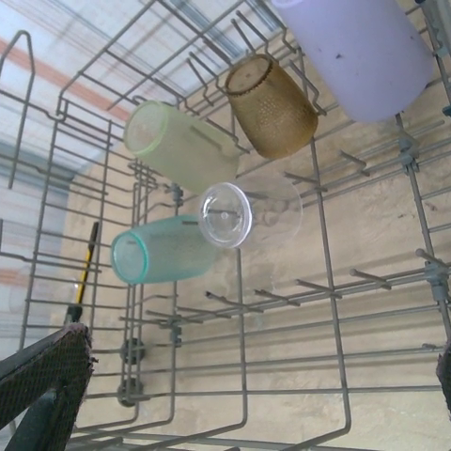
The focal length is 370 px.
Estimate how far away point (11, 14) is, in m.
0.523
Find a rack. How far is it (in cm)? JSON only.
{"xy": [187, 337], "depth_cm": 46.6}
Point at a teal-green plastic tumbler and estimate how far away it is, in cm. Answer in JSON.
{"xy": [168, 249], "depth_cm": 38.5}
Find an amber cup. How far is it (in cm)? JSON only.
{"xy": [277, 117], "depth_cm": 33.6}
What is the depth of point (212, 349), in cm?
44.4
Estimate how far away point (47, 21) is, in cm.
53.3
